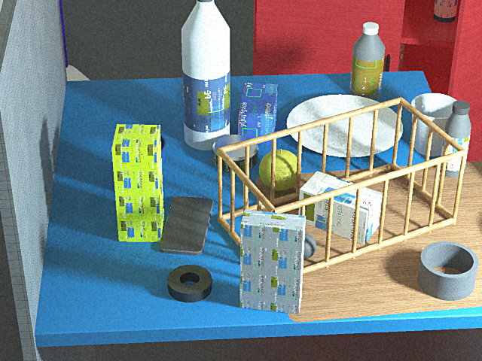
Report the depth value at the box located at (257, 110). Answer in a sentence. The camera's distance to the box located at (257, 110) comes out to 2.02 metres.
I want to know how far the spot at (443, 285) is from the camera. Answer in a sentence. By my estimate, the spot at (443, 285) is 1.68 metres from the camera.
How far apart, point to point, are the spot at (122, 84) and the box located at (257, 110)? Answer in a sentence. The distance from the spot at (122, 84) to the box located at (257, 110) is 0.36 metres.
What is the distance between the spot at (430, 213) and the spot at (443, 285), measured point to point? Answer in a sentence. Measured in 3D, the distance from the spot at (430, 213) to the spot at (443, 285) is 0.17 metres.
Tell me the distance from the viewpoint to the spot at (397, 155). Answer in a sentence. The spot at (397, 155) appears at a camera distance of 2.03 metres.
